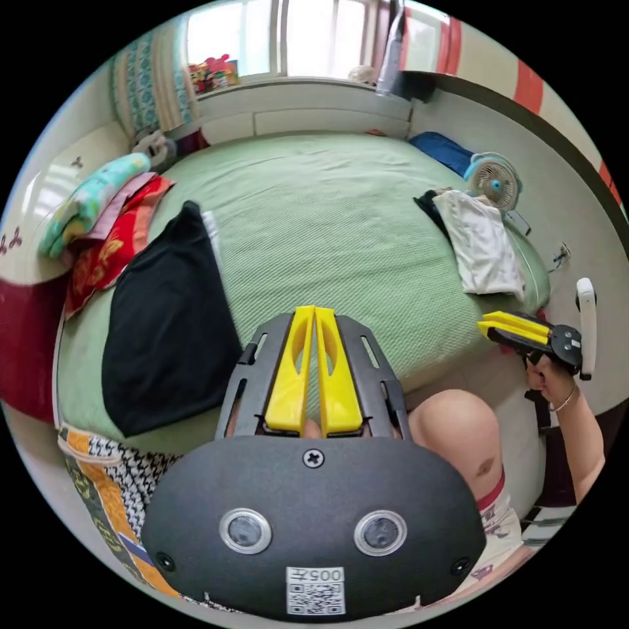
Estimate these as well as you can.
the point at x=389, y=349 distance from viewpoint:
31 centimeters
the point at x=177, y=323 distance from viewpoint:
25 centimeters
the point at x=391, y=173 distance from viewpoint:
60 centimeters
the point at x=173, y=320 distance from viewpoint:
25 centimeters
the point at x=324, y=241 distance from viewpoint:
40 centimeters
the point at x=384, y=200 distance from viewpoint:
49 centimeters
